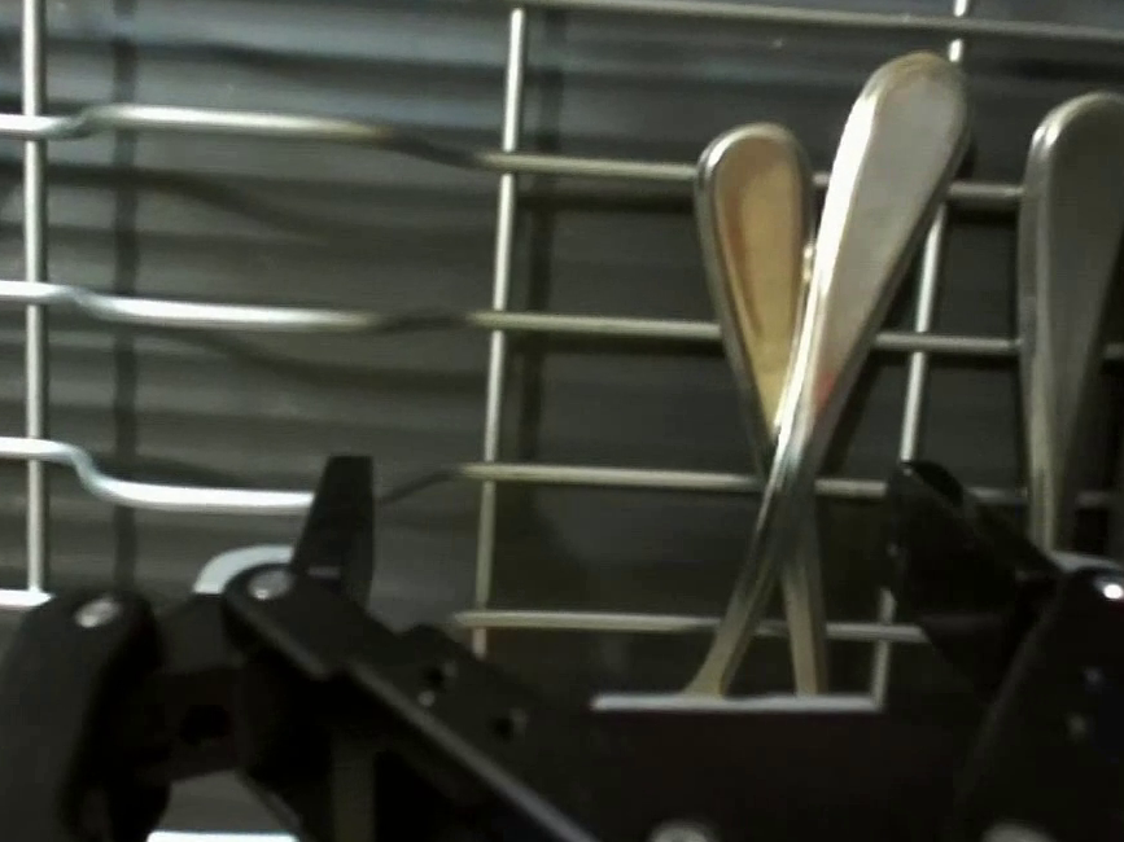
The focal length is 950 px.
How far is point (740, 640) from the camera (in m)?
0.20
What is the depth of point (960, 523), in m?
0.13
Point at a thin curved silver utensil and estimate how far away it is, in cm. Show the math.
Position in the image: (1088, 152)
Edge pixels: (1026, 457), (1100, 92)
Apparent size = √((1100 − 1026)² + (457 − 92)²) = 372 px
True size ≈ 7.4 cm
Depth = focal length × true size / apparent size = 950 × 7.4 / 372 = 18.9 cm
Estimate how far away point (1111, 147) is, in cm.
19.0
